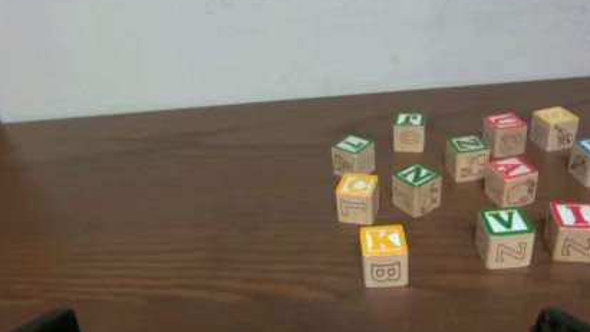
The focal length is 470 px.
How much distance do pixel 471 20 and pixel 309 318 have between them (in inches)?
16.60

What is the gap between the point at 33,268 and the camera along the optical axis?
0.390 metres

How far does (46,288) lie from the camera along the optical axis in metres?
0.366

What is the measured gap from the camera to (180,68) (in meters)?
0.623

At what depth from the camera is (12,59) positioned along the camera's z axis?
2.104 feet

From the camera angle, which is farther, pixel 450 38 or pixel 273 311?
pixel 450 38

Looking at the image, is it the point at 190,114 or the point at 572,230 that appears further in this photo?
the point at 190,114

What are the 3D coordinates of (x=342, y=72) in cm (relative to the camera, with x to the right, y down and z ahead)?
(6.1, -12.0, 60.4)

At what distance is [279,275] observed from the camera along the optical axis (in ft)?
1.129

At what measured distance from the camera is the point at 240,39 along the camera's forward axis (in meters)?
0.595

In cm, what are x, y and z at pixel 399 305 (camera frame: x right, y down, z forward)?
(6.9, 9.2, 30.6)

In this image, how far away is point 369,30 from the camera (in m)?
0.573

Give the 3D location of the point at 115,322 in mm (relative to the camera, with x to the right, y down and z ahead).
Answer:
(-125, 109, 325)

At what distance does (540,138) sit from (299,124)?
0.260 m

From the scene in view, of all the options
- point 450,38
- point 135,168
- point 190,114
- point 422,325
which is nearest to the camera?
point 422,325

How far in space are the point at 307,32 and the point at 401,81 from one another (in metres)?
0.135

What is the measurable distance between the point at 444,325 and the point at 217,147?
1.083 feet

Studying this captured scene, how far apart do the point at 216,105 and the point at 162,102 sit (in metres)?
0.076

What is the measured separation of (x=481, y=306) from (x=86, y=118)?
1.917 feet

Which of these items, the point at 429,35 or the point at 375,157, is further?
the point at 429,35

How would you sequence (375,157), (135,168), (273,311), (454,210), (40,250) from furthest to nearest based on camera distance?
(135,168) > (375,157) > (40,250) > (454,210) > (273,311)

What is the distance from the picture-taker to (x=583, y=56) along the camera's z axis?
0.564 meters

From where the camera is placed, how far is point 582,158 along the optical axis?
0.384m
